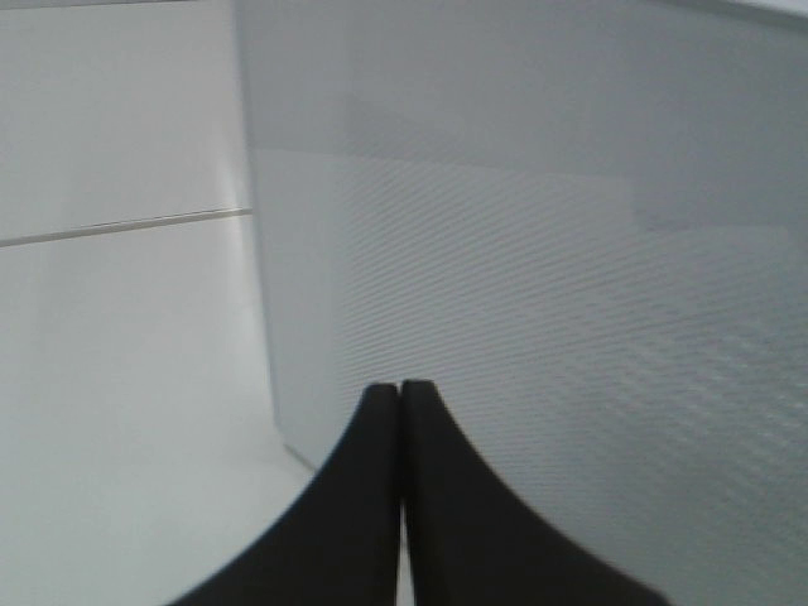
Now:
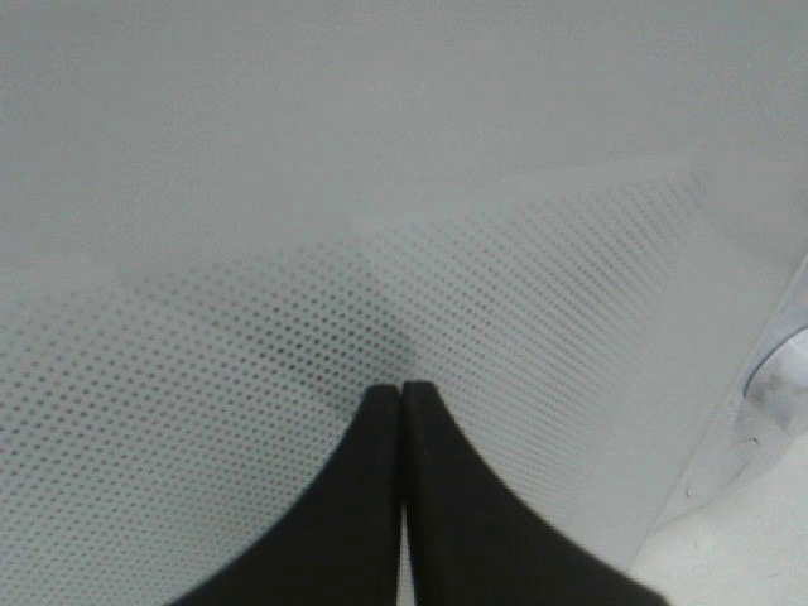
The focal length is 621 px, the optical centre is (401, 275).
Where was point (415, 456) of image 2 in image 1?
on the gripper
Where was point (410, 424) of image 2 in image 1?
on the gripper
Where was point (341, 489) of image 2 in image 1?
on the gripper
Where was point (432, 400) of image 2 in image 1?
on the gripper
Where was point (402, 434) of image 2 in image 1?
on the gripper
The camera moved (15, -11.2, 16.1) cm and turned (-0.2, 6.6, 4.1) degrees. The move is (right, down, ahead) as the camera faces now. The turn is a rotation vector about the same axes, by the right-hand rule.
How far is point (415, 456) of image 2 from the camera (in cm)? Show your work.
In image 1: it moves with the camera, so can't triangulate
Estimated depth ≈ 9.1 cm
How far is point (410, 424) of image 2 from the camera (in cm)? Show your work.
In image 1: it moves with the camera, so can't triangulate
Estimated depth ≈ 9.9 cm
